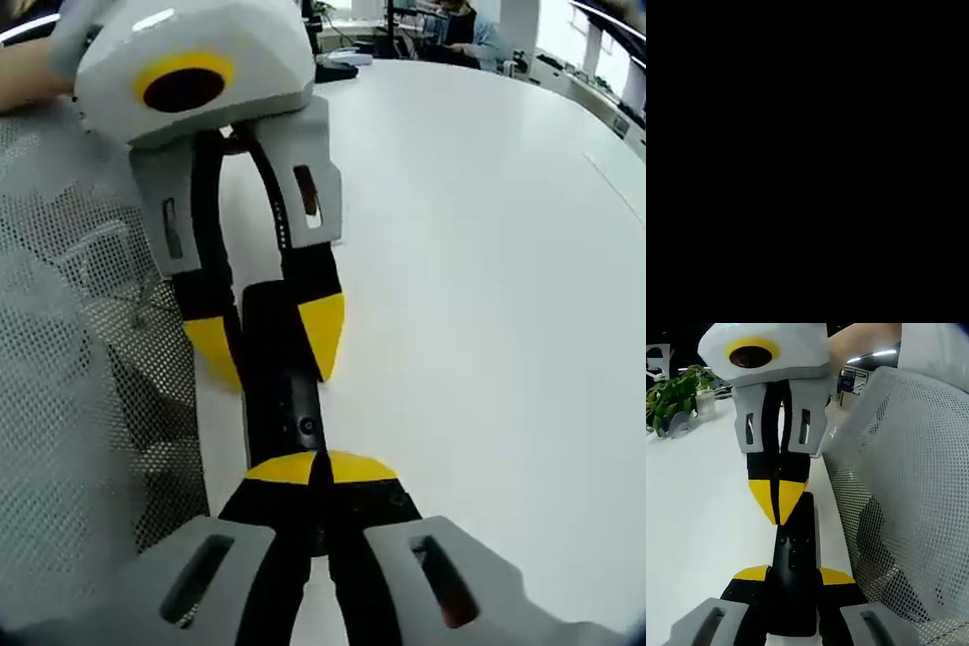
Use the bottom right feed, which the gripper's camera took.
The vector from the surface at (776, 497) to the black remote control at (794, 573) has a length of 6.7 centimeters.
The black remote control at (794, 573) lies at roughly 10.3 centimeters from the camera.
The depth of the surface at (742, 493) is 19.6 centimeters.
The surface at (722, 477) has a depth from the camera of 21.7 centimeters.
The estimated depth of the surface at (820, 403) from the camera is 9.5 centimeters.
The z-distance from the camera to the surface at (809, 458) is 11.6 centimeters.
